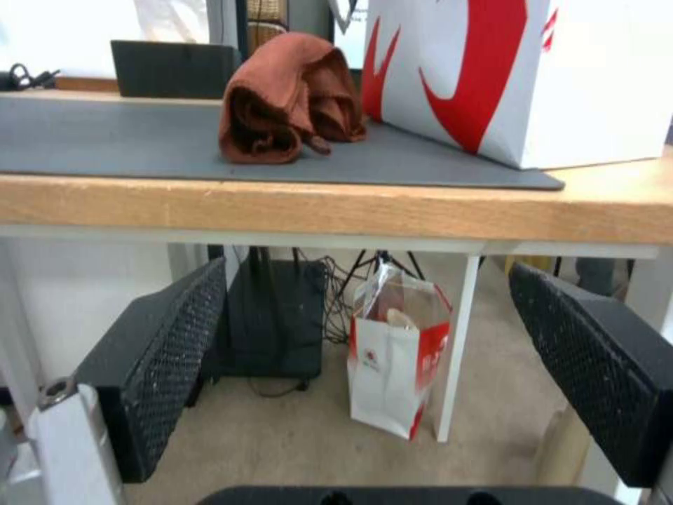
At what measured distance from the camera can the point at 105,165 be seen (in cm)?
24.5

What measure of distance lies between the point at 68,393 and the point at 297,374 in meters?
1.130

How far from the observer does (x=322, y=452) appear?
102.7 cm

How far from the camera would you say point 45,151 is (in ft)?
0.890

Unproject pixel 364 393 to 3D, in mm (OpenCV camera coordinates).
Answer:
(91, 331, 1080)

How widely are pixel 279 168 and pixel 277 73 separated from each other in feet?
0.186

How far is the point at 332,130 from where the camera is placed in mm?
344

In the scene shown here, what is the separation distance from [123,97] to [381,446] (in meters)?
0.957

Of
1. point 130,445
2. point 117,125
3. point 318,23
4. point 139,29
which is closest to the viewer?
point 130,445

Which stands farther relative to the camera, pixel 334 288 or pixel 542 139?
pixel 334 288

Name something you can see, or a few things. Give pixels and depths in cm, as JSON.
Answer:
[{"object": "smaller red-and-white bag", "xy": [396, 365], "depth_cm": 100.7}]

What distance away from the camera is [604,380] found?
0.080 meters

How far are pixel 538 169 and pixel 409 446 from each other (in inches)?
36.15

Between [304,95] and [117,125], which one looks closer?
[304,95]

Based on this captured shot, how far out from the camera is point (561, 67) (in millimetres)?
264

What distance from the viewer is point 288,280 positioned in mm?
1540

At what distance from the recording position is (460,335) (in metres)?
0.970

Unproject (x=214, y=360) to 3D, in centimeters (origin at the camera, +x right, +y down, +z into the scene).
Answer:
(-42.5, 28.1, 119.2)
